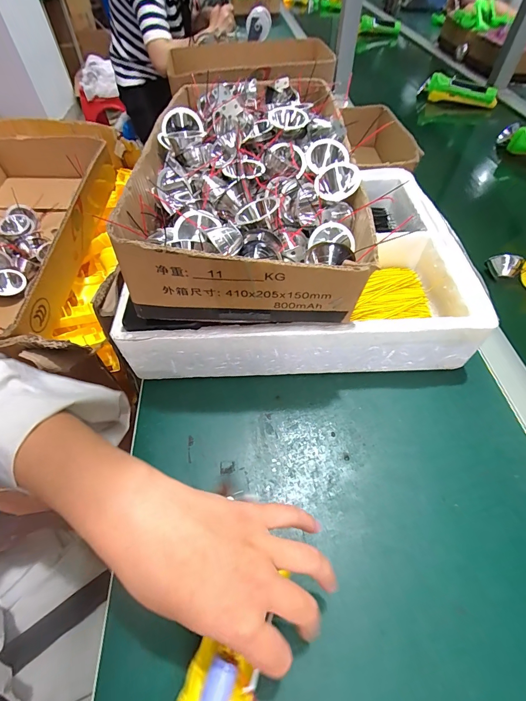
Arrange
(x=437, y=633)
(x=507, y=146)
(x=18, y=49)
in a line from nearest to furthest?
(x=437, y=633), (x=507, y=146), (x=18, y=49)

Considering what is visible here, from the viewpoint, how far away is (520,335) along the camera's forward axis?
1142 millimetres

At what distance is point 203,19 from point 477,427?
1.32 metres

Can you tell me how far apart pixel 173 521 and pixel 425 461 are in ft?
0.82

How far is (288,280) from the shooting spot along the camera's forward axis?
0.882 feet

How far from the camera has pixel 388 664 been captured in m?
0.24

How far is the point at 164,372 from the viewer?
14.57 inches

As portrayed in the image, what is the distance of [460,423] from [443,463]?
5.1 cm

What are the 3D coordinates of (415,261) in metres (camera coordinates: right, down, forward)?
(0.201, -0.117, 0.439)

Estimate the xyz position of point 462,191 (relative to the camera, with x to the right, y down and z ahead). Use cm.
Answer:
(59.6, -47.5, 99.2)

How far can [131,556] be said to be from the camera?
18.0cm

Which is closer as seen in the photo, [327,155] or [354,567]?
[354,567]

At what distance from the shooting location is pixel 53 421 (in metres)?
0.24

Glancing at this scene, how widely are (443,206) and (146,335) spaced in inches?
43.31

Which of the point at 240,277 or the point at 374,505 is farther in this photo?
the point at 374,505

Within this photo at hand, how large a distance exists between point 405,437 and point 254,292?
0.703 feet

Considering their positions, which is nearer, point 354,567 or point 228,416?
point 354,567

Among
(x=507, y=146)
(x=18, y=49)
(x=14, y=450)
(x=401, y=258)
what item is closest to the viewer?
(x=14, y=450)

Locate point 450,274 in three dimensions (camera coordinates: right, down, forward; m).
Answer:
(0.209, -0.085, 0.369)

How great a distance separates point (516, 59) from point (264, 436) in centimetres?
111.0

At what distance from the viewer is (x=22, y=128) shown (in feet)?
2.33

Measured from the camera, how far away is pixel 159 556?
0.18 metres

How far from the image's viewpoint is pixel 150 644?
25.3 centimetres
